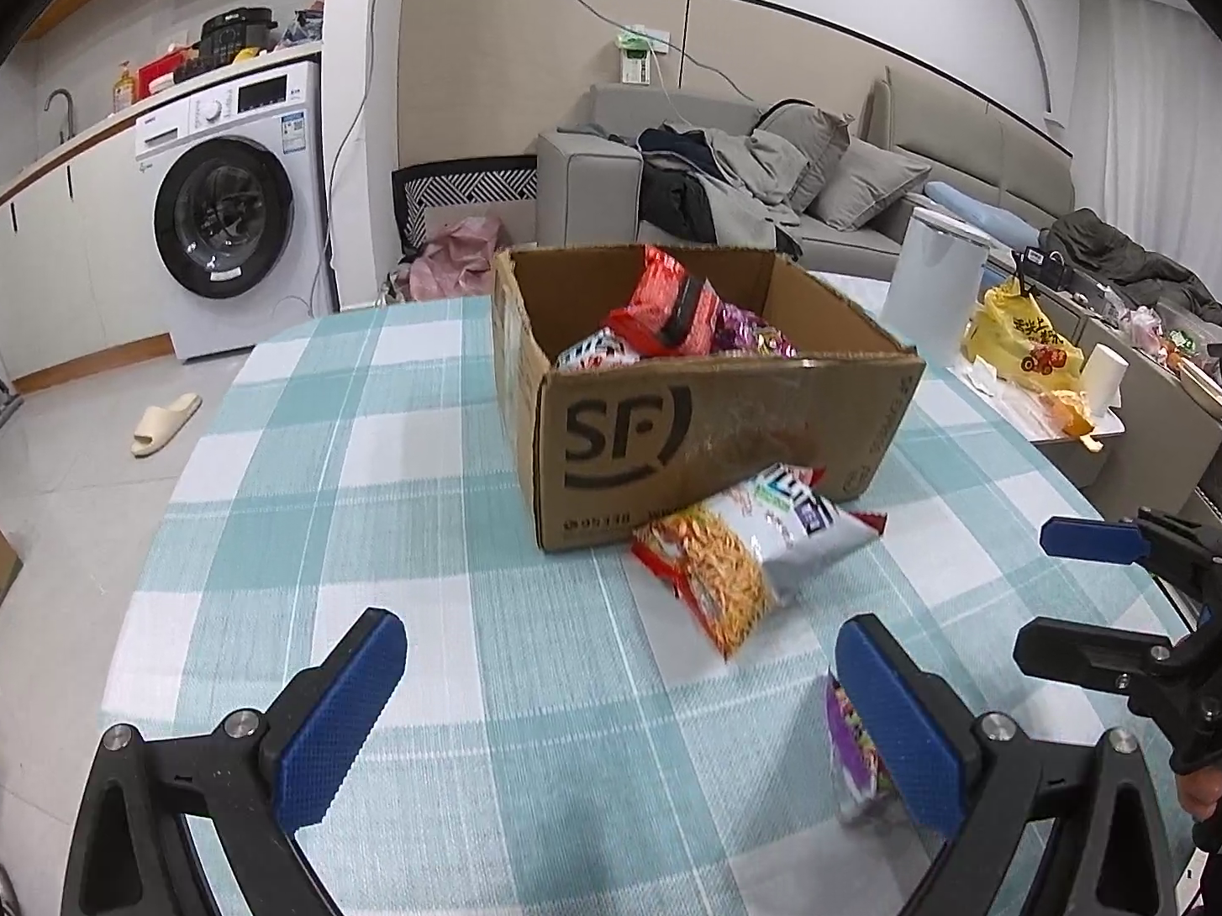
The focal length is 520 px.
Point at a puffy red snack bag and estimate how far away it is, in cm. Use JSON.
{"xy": [669, 315], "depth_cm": 26.6}
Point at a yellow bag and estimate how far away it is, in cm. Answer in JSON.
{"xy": [1010, 334], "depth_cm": 76.0}
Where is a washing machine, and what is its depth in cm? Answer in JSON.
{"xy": [230, 160], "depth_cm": 103.1}
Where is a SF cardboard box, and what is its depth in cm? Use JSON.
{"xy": [623, 448], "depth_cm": 24.2}
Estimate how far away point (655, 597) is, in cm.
26.6
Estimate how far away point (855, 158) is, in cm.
160.1
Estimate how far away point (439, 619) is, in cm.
24.2
